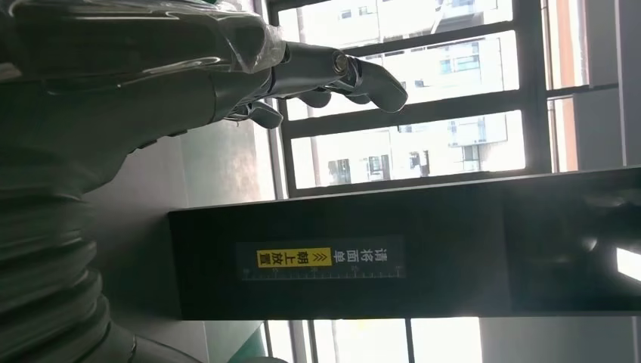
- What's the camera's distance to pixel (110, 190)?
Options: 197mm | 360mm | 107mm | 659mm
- 360mm
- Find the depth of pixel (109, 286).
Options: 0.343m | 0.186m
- 0.343m
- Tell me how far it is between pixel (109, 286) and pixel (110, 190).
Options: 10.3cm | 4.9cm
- 10.3cm
